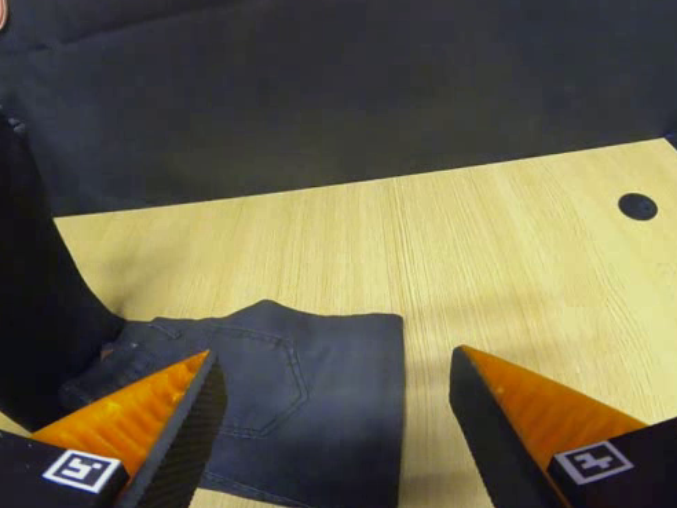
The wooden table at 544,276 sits 17.9 inches from the camera.
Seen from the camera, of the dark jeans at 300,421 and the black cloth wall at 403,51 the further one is the black cloth wall.
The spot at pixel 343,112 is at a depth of 21.1 inches.
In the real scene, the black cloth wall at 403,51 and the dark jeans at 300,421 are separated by 17.9 inches, point to point.
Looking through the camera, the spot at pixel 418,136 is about 22.2 inches away.
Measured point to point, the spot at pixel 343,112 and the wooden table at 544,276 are 13.2 inches apart.
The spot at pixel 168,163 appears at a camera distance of 24.9 inches.
